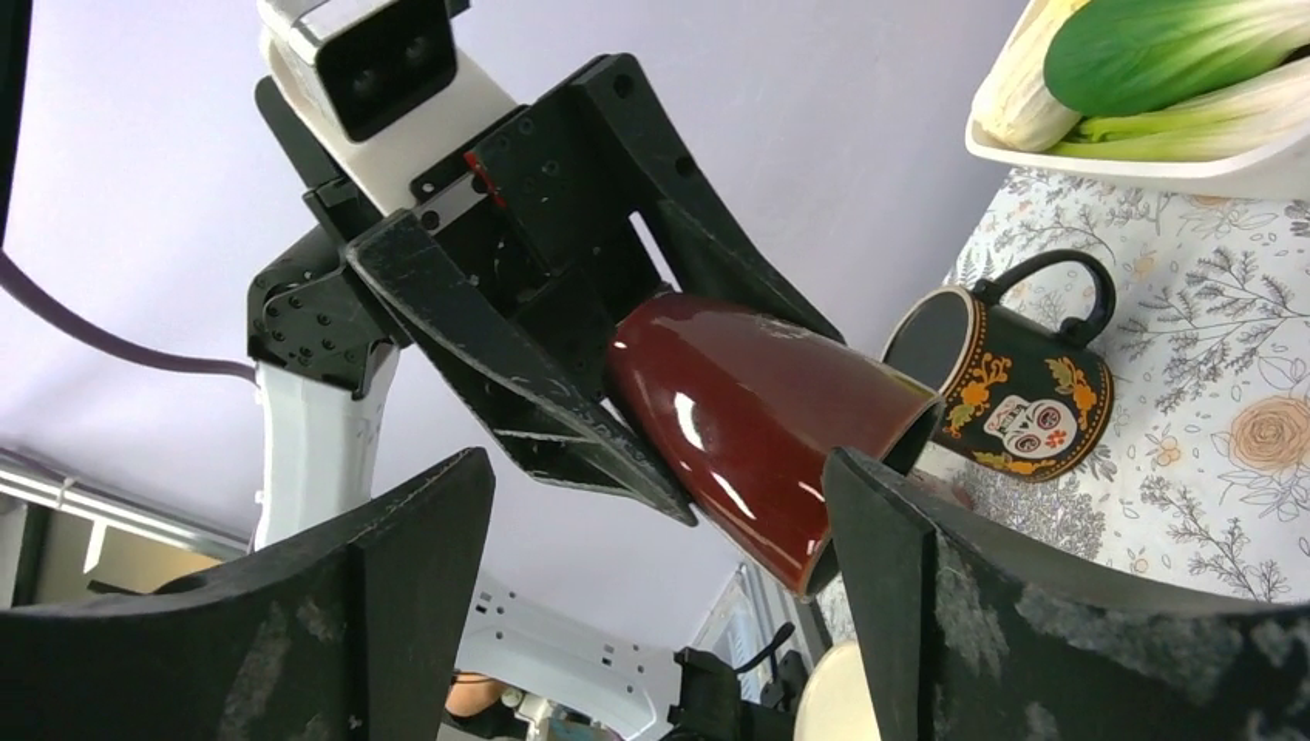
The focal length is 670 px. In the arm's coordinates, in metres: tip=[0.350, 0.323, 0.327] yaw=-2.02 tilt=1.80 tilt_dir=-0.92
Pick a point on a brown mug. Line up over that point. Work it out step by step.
Brown mug: at (739, 389)
Spot straight below the gripper: (792, 521)
Gap right in the image ≈ 0.016 m, after correcting for the viewing angle (in raw pixels, the point is left of the landing spot)
Gap up in the image ≈ 0.024 m
Image right, in the arm's axes = (cos(yaw), sin(yaw)) = (cos(-2.02), sin(-2.02)) = (-0.434, -0.901)
Image up, in the arm's axes = (-sin(yaw), cos(yaw)) = (0.901, -0.434)
Move = gap right × image right + gap up × image up = 0.016 × (-0.434, -0.901) + 0.024 × (0.901, -0.434) = (0.015, -0.025) m
Goal = tip + move = (0.350, 0.323) + (0.015, -0.025) = (0.365, 0.298) m
Distance to move = √(0.015² + (-0.025)²) = 0.029 m
Already lined up (within 0.02 m)? 0.029 ≥ 0.02, so no
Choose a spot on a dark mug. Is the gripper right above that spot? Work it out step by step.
Dark mug: at (1017, 374)
Spot straight below the gripper: (792, 521)
Gap right in the image ≈ 0.035 m
Gap up in the image ≈ 0.251 m
Image right, in the arm's axes = (cos(yaw), sin(yaw)) = (cos(-2.02), sin(-2.02)) = (-0.434, -0.901)
Image up, in the arm's axes = (-sin(yaw), cos(yaw)) = (0.901, -0.434)
Move = gap right × image right + gap up × image up = 0.035 × (-0.434, -0.901) + 0.251 × (0.901, -0.434) = (0.211, -0.140) m
Goal = tip + move = (0.350, 0.323) + (0.211, -0.140) = (0.561, 0.183) m
Distance to move = √(0.211² + (-0.140)²) = 0.253 m
Lined up (within 0.02 m)? 0.253 ≥ 0.02, so no
